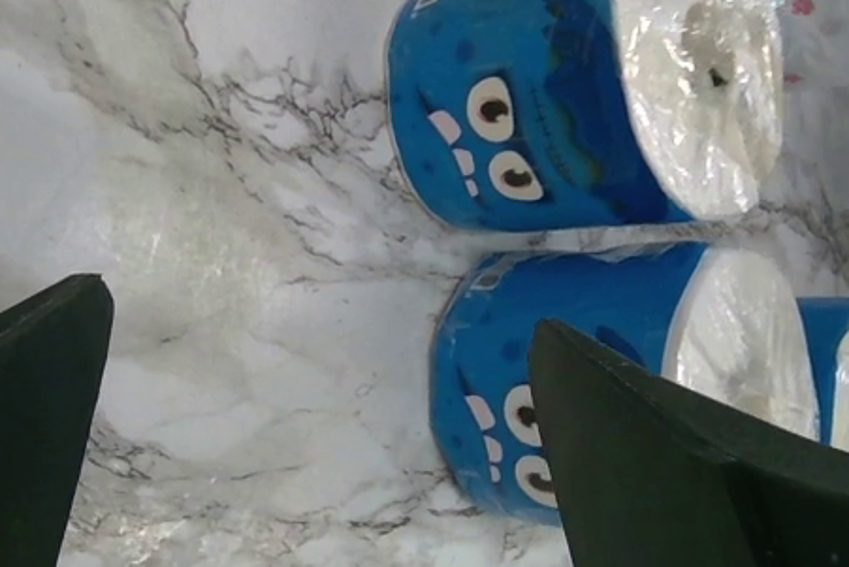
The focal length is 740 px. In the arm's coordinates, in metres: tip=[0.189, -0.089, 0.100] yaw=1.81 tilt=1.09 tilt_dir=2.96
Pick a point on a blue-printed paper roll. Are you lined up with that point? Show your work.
Blue-printed paper roll: pixel (588, 78)
Going straight down, the gripper lands at: (131, 325)
Error right in the picture ≈ 0.100 m
Error up in the picture ≈ 0.071 m
Picture right, in the arm's axes = (cos(yaw), sin(yaw)) = (cos(1.81), sin(1.81)) = (-0.237, 0.972)
Picture up, in the arm's axes = (-sin(yaw), cos(yaw)) = (-0.972, -0.237)
Move = error right × picture right + error up × picture up = 0.100 × (-0.237, 0.972) + 0.071 × (-0.972, -0.237) = (-0.093, 0.080) m
New position = tip + move = (0.189, -0.089) + (-0.093, 0.080) = (0.096, -0.009) m
Distance to move = √((-0.093)² + 0.080²) = 0.123 m
Lined up (within 0.02 m)? 0.123 ≥ 0.02, so no
